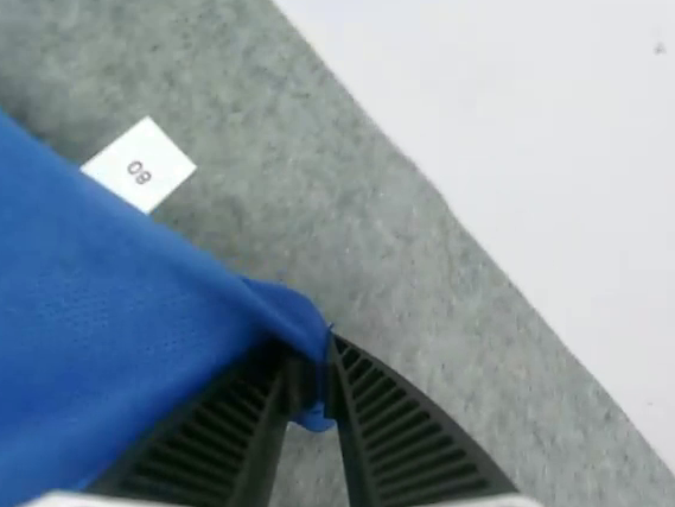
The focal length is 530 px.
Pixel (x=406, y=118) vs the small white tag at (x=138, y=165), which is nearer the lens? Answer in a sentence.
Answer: Pixel (x=406, y=118) and the small white tag at (x=138, y=165) differ in depth, and the closer of them is the small white tag at (x=138, y=165).
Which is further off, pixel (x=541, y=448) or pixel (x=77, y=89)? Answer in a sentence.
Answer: Between pixel (x=77, y=89) and pixel (x=541, y=448), the one that lies farther from the camera is pixel (x=541, y=448).
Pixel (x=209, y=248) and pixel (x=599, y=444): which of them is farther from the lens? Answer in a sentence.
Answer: From the camera's viewpoint, the farther of pixel (x=209, y=248) and pixel (x=599, y=444) is pixel (x=599, y=444).
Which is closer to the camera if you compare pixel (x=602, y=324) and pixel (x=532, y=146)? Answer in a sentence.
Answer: Comparing how far pixel (x=602, y=324) and pixel (x=532, y=146) are from the camera, the nearer is pixel (x=532, y=146).
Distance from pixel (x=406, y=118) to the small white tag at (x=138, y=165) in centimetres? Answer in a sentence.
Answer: Measured point to point, the small white tag at (x=138, y=165) and pixel (x=406, y=118) are 14.1 cm apart.
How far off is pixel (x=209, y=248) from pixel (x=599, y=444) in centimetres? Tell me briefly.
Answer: The 3D distance between pixel (x=599, y=444) and pixel (x=209, y=248) comes to 27.4 cm.
